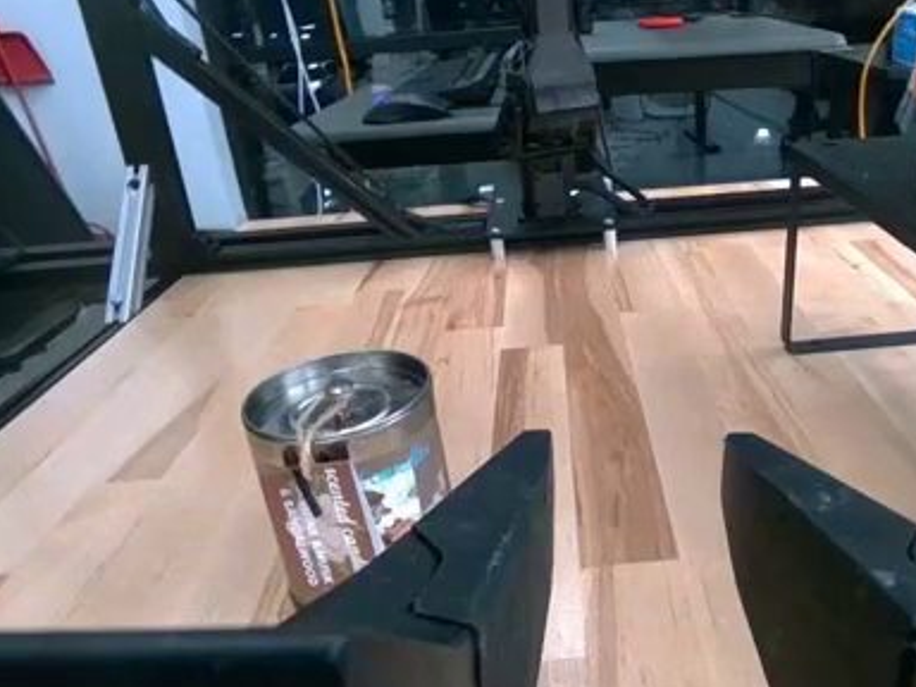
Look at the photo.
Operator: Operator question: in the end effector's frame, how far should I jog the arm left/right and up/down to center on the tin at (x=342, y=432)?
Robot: 9.4 cm left, 8.0 cm down
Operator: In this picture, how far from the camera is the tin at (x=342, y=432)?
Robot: 28.6 cm
